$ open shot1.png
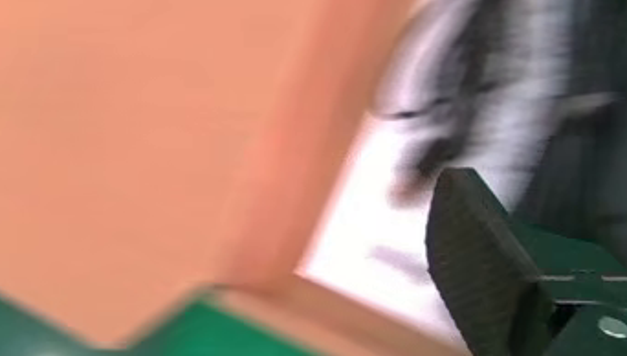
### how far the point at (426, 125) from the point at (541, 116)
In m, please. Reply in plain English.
I'd say 0.044 m.

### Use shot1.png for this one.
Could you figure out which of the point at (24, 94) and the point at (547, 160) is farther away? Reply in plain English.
The point at (24, 94) is deeper.

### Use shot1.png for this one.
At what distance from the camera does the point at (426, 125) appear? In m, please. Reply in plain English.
Estimated at 0.350 m.

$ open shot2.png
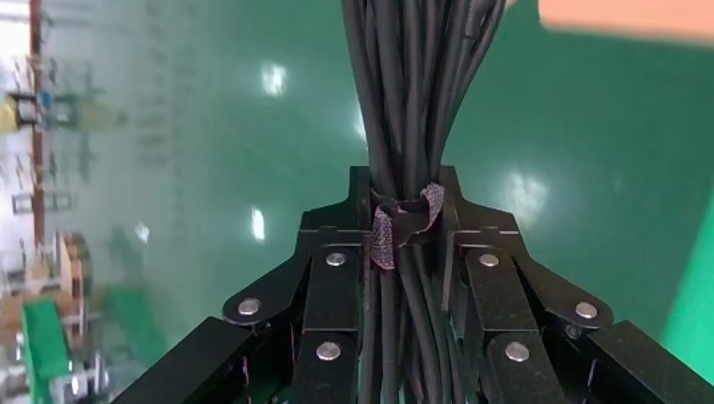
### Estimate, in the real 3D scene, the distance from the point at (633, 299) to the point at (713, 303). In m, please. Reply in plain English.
Best guess: 0.055 m.

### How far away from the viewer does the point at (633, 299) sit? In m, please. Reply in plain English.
It's roughly 0.417 m from the lens.

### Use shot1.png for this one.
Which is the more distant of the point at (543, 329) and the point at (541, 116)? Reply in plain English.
The point at (541, 116).

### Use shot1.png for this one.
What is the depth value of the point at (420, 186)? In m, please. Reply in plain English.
Its depth is about 0.345 m.

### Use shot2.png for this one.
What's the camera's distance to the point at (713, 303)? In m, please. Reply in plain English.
Around 0.372 m.

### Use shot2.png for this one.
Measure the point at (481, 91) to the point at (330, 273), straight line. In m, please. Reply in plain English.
Just about 0.423 m.

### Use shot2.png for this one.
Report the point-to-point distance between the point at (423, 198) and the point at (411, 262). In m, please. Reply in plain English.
They're about 0.017 m apart.

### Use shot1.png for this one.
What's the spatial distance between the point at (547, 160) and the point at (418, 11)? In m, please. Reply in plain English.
They're about 0.085 m apart.

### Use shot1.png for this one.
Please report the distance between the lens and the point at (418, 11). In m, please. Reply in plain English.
About 0.361 m from the camera.

